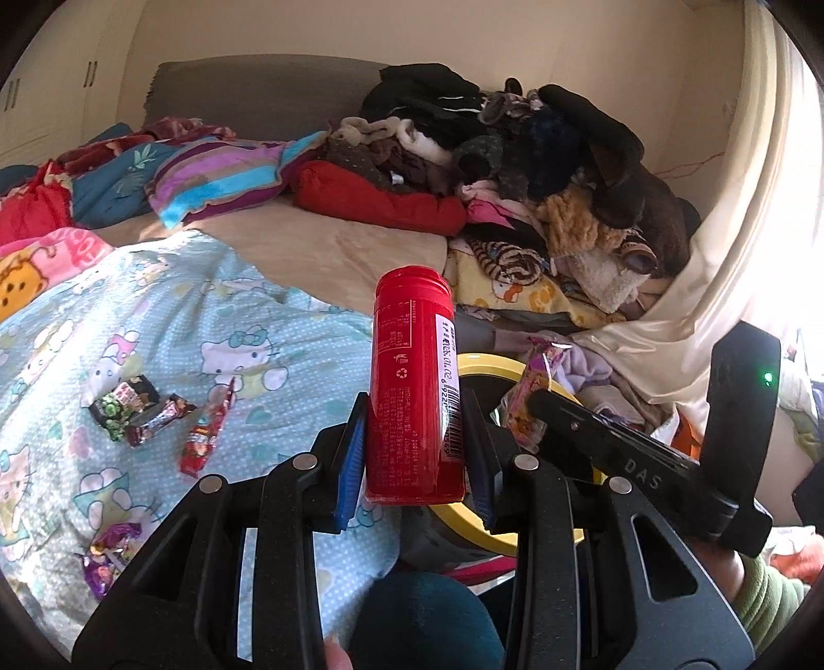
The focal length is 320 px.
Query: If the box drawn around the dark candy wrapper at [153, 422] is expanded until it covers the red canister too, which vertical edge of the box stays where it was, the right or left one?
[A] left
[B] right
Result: A
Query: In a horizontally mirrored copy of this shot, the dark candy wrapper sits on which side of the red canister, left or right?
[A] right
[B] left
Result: A
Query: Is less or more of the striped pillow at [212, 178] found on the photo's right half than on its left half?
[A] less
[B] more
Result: A
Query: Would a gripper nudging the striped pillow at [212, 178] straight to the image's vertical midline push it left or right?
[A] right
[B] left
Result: A
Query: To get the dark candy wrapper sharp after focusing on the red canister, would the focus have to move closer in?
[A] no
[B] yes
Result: A
